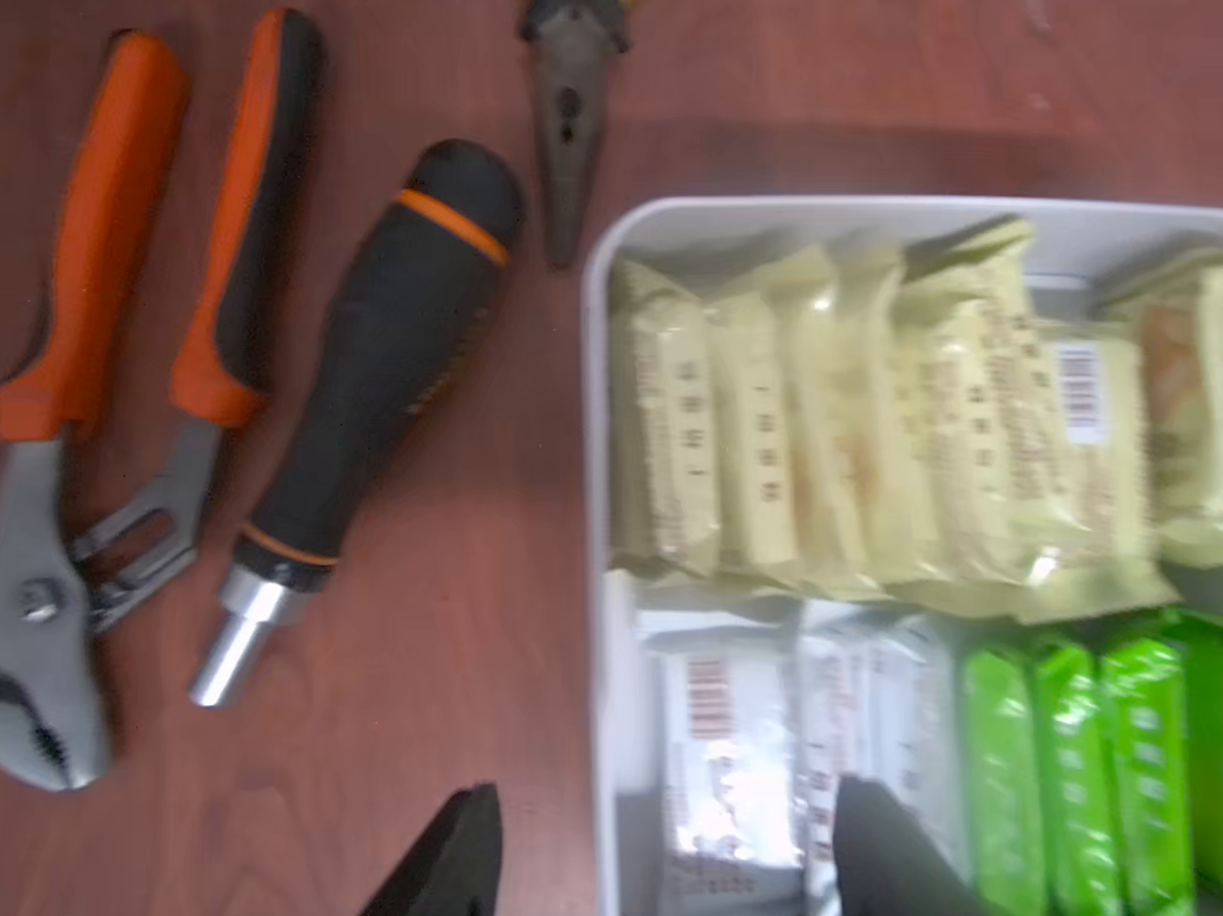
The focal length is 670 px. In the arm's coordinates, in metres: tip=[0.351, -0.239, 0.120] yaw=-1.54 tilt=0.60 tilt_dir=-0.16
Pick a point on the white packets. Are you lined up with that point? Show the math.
White packets: pixel (723, 745)
Spot straight below the gripper: (633, 648)
Gap right in the image ≈ 0.025 m
Gap up in the image ≈ -0.023 m
Image right, in the arm's axes = (cos(yaw), sin(yaw)) = (cos(-1.54), sin(-1.54)) = (0.031, -1.000)
Image up, in the arm's axes = (-sin(yaw), cos(yaw)) = (1.000, 0.031)
Move = gap right * image right + gap up * image up = 0.025 * (0.031, -1.000) + (-0.023) * (1.000, 0.031) = (-0.022, -0.026) m
Goal = tip + move = (0.351, -0.239) + (-0.022, -0.026) = (0.329, -0.265) m
Length of the move = sqrt((-0.022)^2 + (-0.026)^2) = 0.034 m
Lined up (within 0.02 m)? 0.034 >= 0.02, so no
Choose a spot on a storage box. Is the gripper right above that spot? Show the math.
Storage box: pixel (597, 434)
Spot straight below the gripper: (633, 648)
Gap right in the image ≈ -0.011 m
Gap up in the image ≈ 0.055 m
Image right, in the arm's axes = (cos(yaw), sin(yaw)) = (cos(-1.54), sin(-1.54)) = (0.031, -1.000)
Image up, in the arm's axes = (-sin(yaw), cos(yaw)) = (1.000, 0.031)
Move = gap right * image right + gap up * image up = -0.011 * (0.031, -1.000) + 0.055 * (1.000, 0.031) = (0.055, 0.013) m
Goal = tip + move = (0.351, -0.239) + (0.055, 0.013) = (0.406, -0.226) m
Length of the move = sqrt(0.055^2 + 0.013^2) = 0.057 m
Lined up (within 0.02 m)? 0.057 >= 0.02, so no
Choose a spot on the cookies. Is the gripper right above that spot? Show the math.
Cookies: pixel (921, 414)
Spot straight below the gripper: (633, 648)
Gap right in the image ≈ 0.074 m
Gap up in the image ≈ 0.062 m
Image right, in the arm's axes = (cos(yaw), sin(yaw)) = (cos(-1.54), sin(-1.54)) = (0.031, -1.000)
Image up, in the arm's axes = (-sin(yaw), cos(yaw)) = (1.000, 0.031)
Move = gap right * image right + gap up * image up = 0.074 * (0.031, -1.000) + 0.062 * (1.000, 0.031) = (0.064, -0.072) m
Goal = tip + move = (0.351, -0.239) + (0.064, -0.072) = (0.415, -0.311) m
Length of the move = sqrt(0.064^2 + (-0.072)^2) = 0.096 m
Lined up (within 0.02 m)? 0.096 >= 0.02, so no
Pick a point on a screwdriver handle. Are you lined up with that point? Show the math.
Screwdriver handle: pixel (372, 394)
Spot straight below the gripper: (633, 648)
Gap right in the image ≈ -0.069 m
Gap up in the image ≈ 0.066 m
Image right, in the arm's axes = (cos(yaw), sin(yaw)) = (cos(-1.54), sin(-1.54)) = (0.031, -1.000)
Image up, in the arm's axes = (-sin(yaw), cos(yaw)) = (1.000, 0.031)
Move = gap right * image right + gap up * image up = -0.069 * (0.031, -1.000) + 0.066 * (1.000, 0.031) = (0.064, 0.071) m
Goal = tip + move = (0.351, -0.239) + (0.064, 0.071) = (0.415, -0.168) m
Length of the move = sqrt(0.064^2 + 0.071^2) = 0.096 m
Lined up (within 0.02 m)? 0.096 >= 0.02, so no
